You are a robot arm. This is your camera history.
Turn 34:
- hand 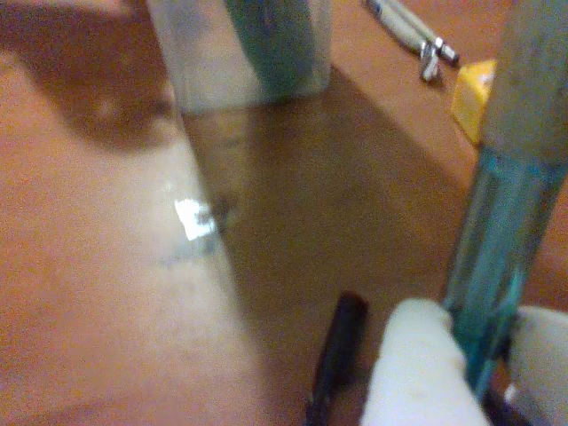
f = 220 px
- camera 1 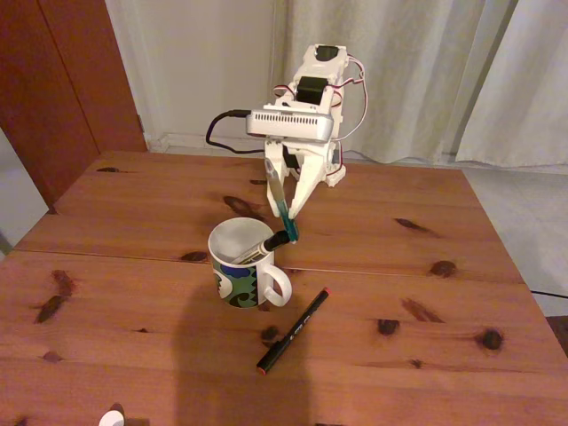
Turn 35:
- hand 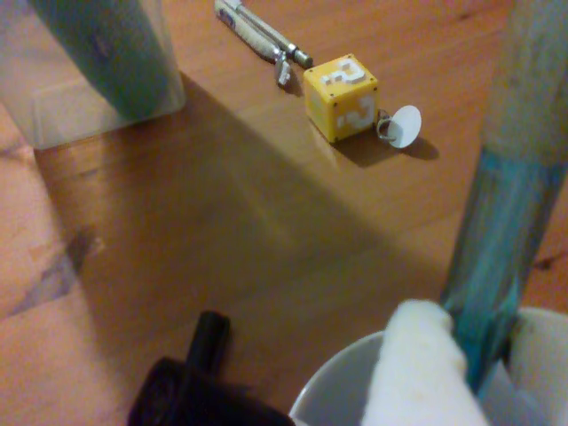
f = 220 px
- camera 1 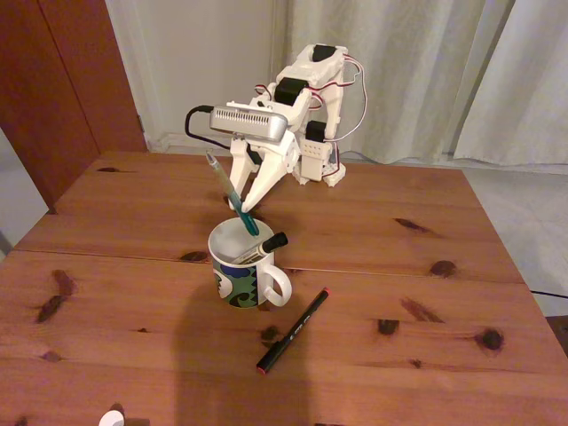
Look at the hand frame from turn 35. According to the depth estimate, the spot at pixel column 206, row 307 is 13.6 centimetres from the camera.
